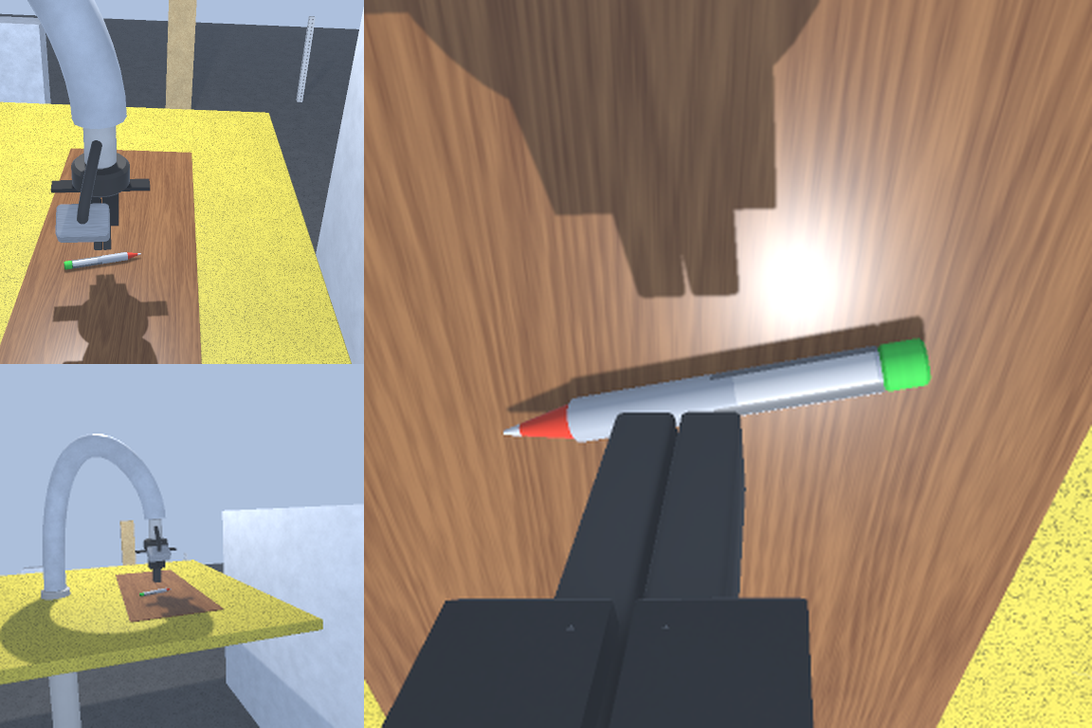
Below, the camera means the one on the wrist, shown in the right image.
> What is the current distance between the fingertips and the marker at pixel (x=745, y=391)? Use mm. Return JSON.
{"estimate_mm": 35}
